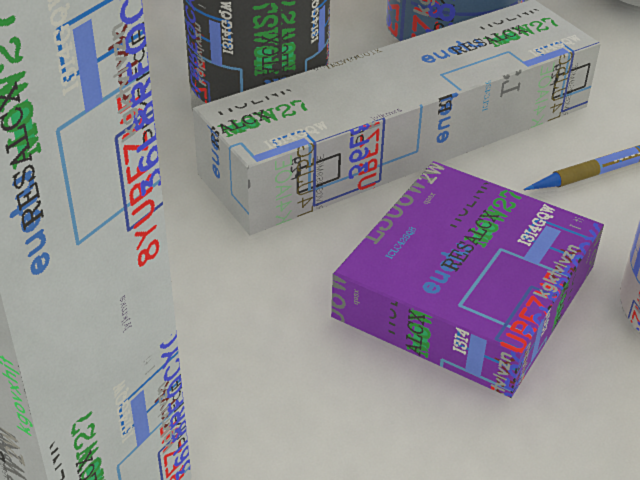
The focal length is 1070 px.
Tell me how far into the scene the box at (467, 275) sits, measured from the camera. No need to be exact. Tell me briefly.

The box at (467, 275) has a depth from the camera of 406 millimeters.

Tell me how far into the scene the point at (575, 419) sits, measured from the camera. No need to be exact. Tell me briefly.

The point at (575, 419) has a depth from the camera of 387 millimeters.

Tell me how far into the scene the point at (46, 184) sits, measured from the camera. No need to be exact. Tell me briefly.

The point at (46, 184) has a depth from the camera of 240 millimeters.

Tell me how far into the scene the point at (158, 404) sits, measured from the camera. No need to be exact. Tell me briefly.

The point at (158, 404) has a depth from the camera of 324 millimeters.

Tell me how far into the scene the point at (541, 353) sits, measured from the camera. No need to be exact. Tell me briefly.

The point at (541, 353) has a depth from the camera of 411 millimeters.

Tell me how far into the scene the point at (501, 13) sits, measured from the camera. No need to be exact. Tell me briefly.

The point at (501, 13) has a depth from the camera of 530 millimeters.

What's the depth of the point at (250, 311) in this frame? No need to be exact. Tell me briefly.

From the viewpoint of this photo, the point at (250, 311) is 425 millimeters away.

